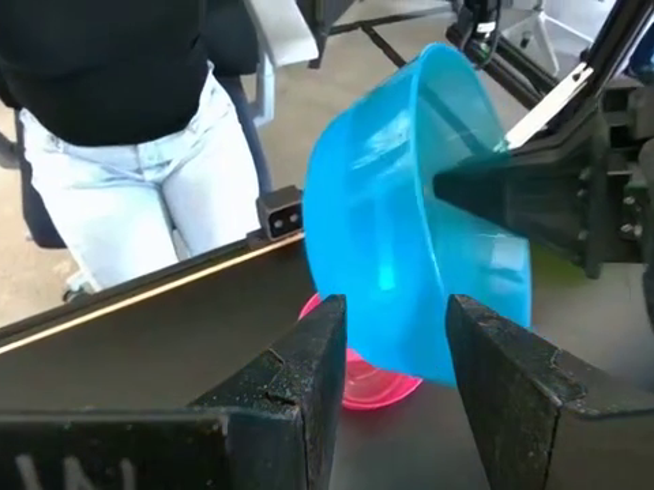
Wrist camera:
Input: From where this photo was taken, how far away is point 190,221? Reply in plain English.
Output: Point 190,221 sits 889 millimeters from the camera.
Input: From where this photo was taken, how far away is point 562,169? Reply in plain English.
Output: Point 562,169 sits 164 millimeters from the camera.
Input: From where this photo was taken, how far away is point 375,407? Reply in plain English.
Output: Point 375,407 sits 385 millimeters from the camera.
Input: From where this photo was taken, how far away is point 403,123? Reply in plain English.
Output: Point 403,123 sits 132 millimeters from the camera.
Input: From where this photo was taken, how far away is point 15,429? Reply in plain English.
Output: Point 15,429 sits 36 millimeters from the camera.
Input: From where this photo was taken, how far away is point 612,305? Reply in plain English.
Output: Point 612,305 sits 461 millimeters from the camera.
